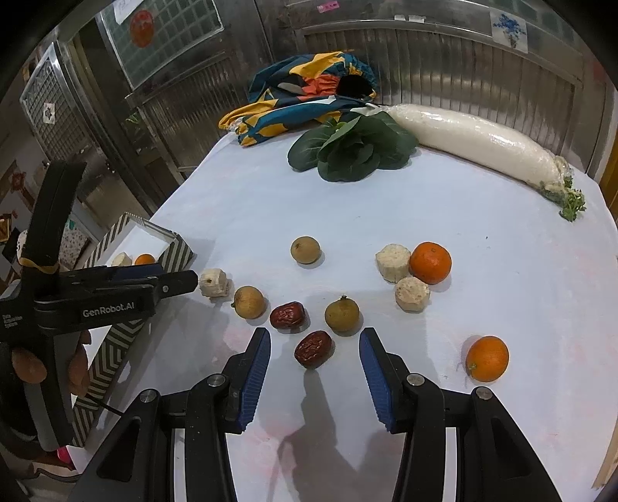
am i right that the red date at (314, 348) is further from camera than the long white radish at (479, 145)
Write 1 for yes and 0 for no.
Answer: 0
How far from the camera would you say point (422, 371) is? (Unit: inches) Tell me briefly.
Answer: Point (422, 371) sits about 6 inches away.
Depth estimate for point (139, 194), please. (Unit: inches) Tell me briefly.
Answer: About 59 inches from the camera.
